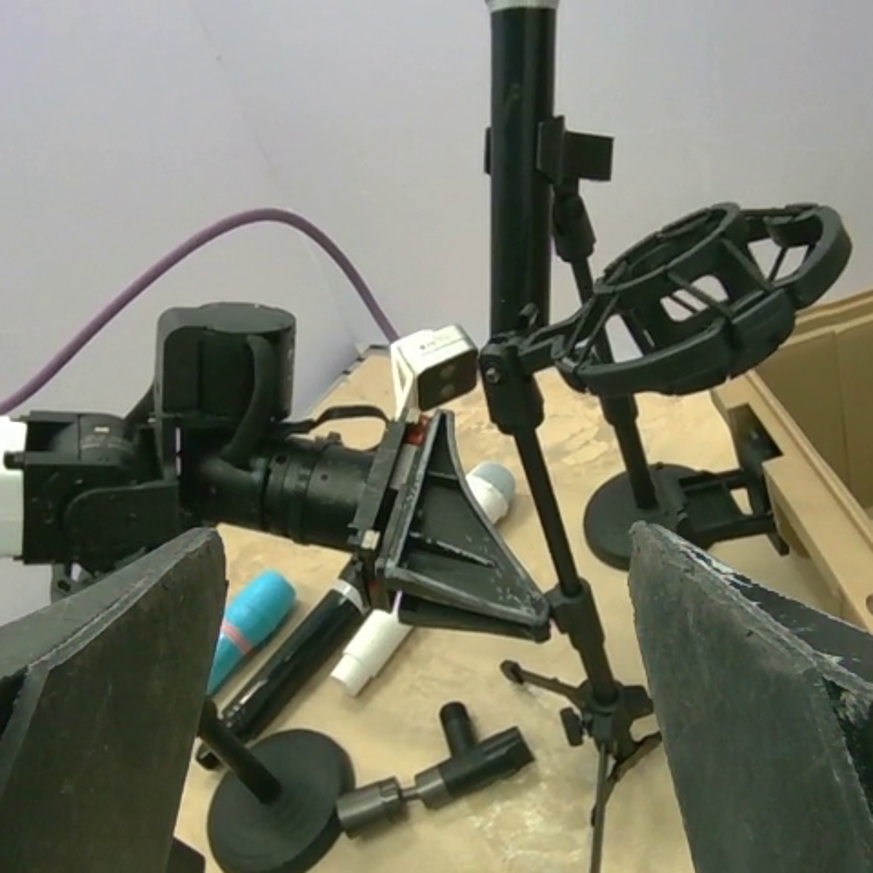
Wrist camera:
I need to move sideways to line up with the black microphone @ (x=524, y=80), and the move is 5 cm right.
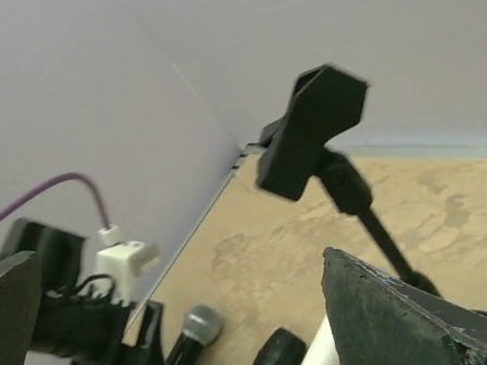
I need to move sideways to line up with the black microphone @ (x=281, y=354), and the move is 11 cm right.
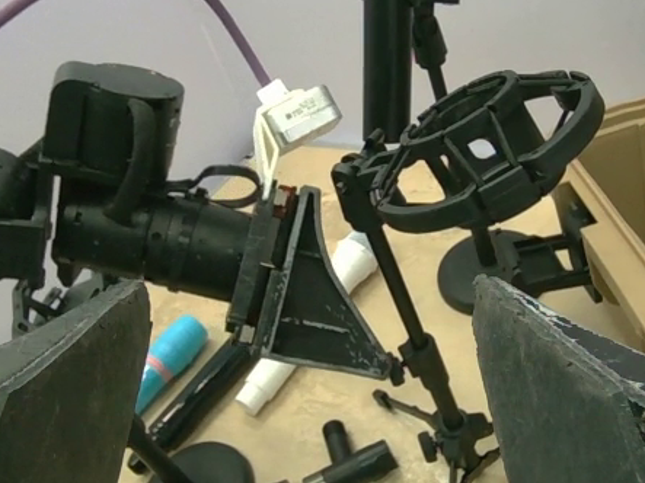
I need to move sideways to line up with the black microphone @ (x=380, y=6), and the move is 5 cm right.
